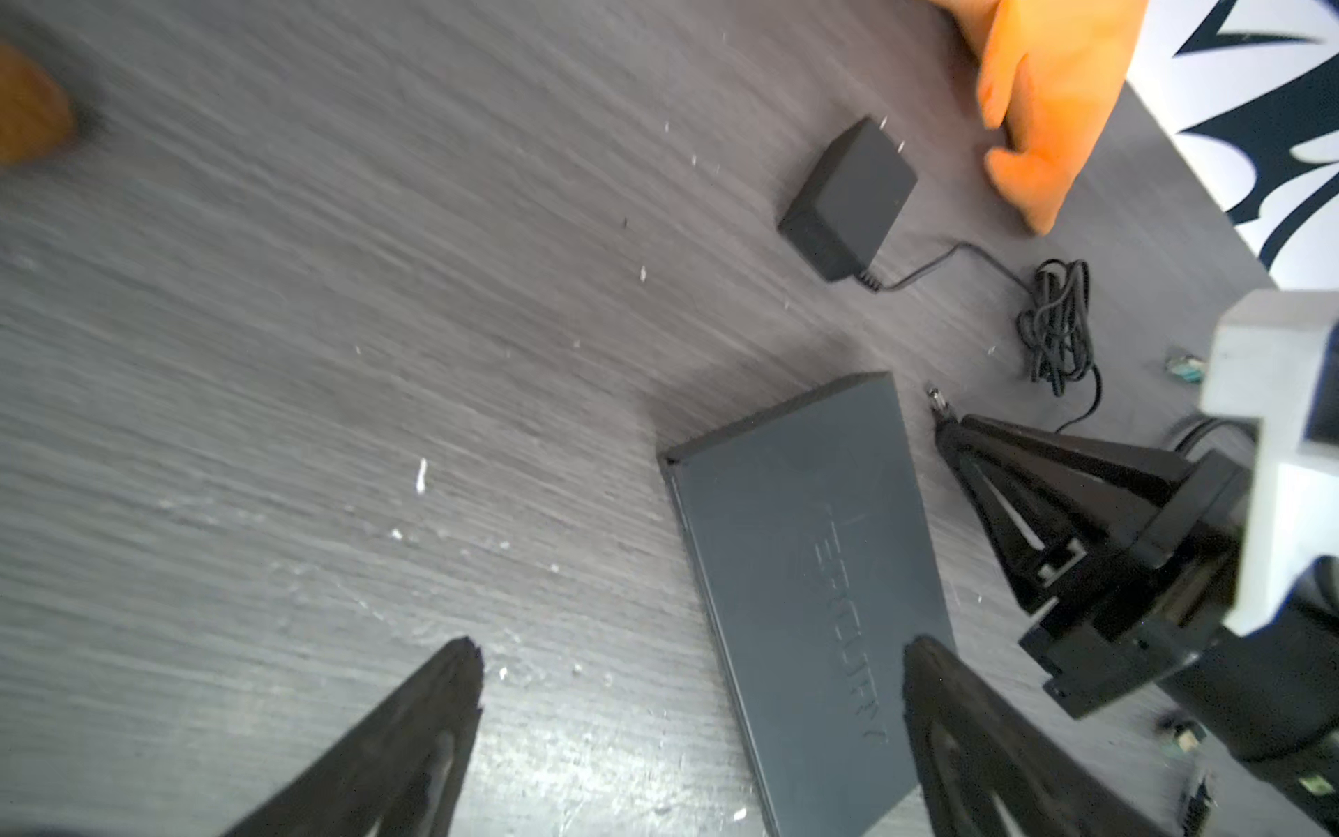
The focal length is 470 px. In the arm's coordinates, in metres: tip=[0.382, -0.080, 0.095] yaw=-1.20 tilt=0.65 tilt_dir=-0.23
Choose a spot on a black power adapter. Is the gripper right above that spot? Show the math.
Black power adapter: at (839, 219)
Where the gripper would land: (589, 562)
Error right in the image ≈ 0.091 m
Error up in the image ≈ 0.123 m
Image right, in the arm's axes = (cos(yaw), sin(yaw)) = (cos(-1.20), sin(-1.20)) = (0.362, -0.932)
Image up, in the arm's axes = (-sin(yaw), cos(yaw)) = (0.932, 0.362)
Move = error right × image right + error up × image up = 0.091 × (0.362, -0.932) + 0.123 × (0.932, 0.362) = (0.148, -0.040) m
New position = tip + move = (0.382, -0.080) + (0.148, -0.040) = (0.530, -0.120) m
Length of the move = √(0.148² + (-0.040)²) = 0.153 m
Lined up (within 0.02 m)? 0.153 ≥ 0.02, so no
